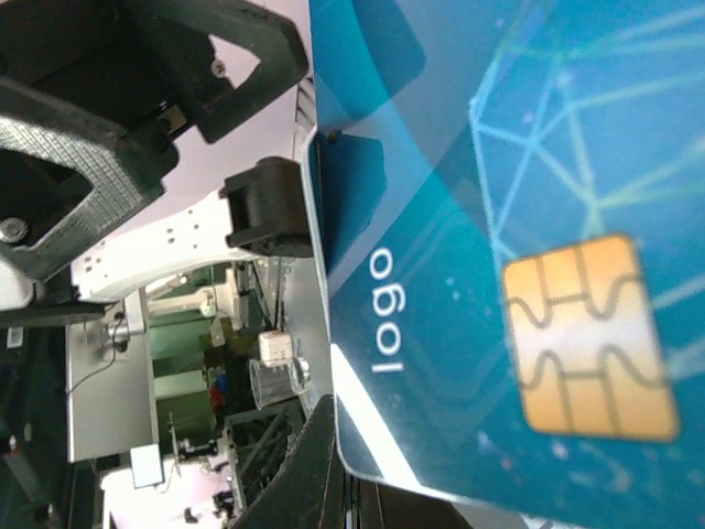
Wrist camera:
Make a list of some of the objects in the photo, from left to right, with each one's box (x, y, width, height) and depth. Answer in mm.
clear plastic cup: [249, 358, 62, 52], 783 mm
white box: [258, 331, 35, 36], 856 mm

